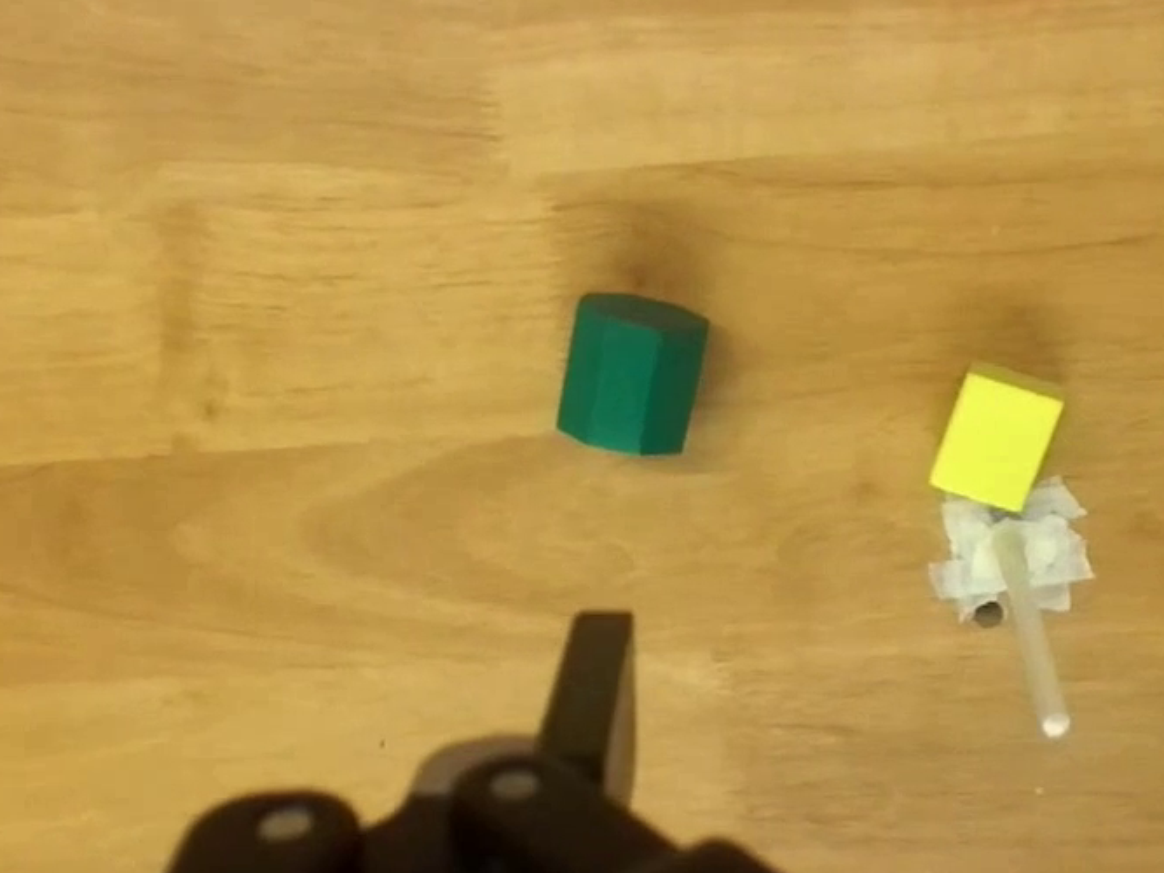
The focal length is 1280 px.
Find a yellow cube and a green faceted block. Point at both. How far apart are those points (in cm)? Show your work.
Yellow cube: at (1004, 405), depth ≈ 35.4 cm
Green faceted block: at (639, 336), depth ≈ 34.7 cm
Difference in the image plane ≈ 10.2 cm
Depth difference = 35.4 − 34.7 = 0.7 cm
Straight-line distance = √(difference in the image plane² + depth difference²) = √(10.2² + 0.7²) = 10.2 cm
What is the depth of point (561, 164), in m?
0.371
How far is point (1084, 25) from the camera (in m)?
0.350
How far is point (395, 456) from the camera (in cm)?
40.2
